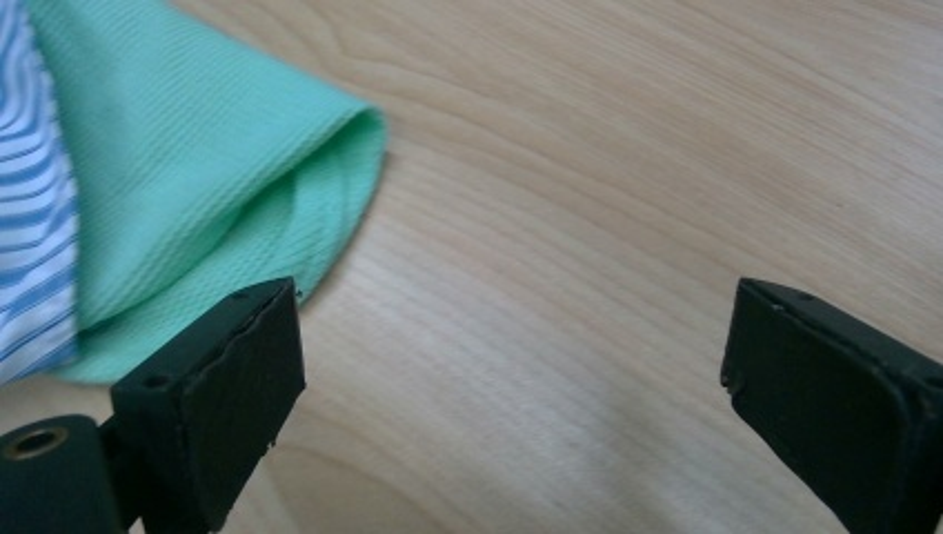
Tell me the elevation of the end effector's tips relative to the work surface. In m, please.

0.026 meters

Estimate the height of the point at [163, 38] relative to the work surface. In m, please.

0.019 meters

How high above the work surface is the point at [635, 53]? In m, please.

0.000 meters

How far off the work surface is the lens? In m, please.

0.131 meters

